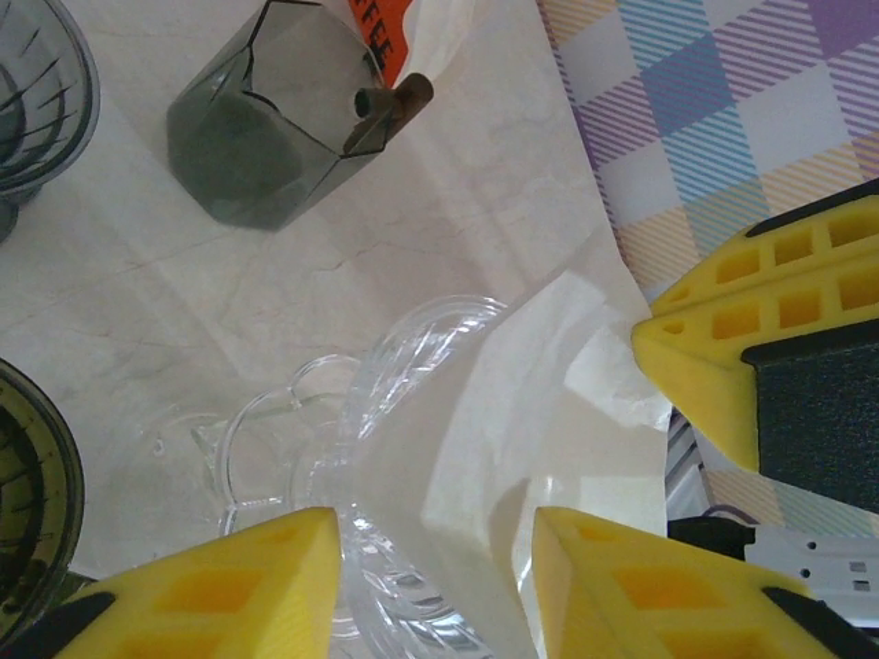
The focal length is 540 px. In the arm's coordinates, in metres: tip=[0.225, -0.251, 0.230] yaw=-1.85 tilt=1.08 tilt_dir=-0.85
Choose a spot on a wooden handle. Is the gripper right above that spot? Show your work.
Wooden handle: at (408, 98)
Going straight down, the gripper lands at: (87, 543)
Offset right in the picture: about 0.090 m
Offset up in the picture: about 0.241 m
Picture right, in the arm's axes = (cos(yaw), sin(yaw)) = (cos(-1.85), sin(-1.85)) = (-0.276, -0.961)
Picture up, in the arm's axes = (-sin(yaw), cos(yaw)) = (0.961, -0.276)
Move = offset right * picture right + offset up * picture up = 0.090 * (-0.276, -0.961) + 0.241 * (0.961, -0.276) = (0.207, -0.153) m
New position = tip + move = (0.225, -0.251) + (0.207, -0.153) = (0.432, -0.404) m
Length of the move = sqrt(0.207^2 + (-0.153)^2) = 0.257 m
Lined up (within 0.02 m)? 0.257 >= 0.02, so no
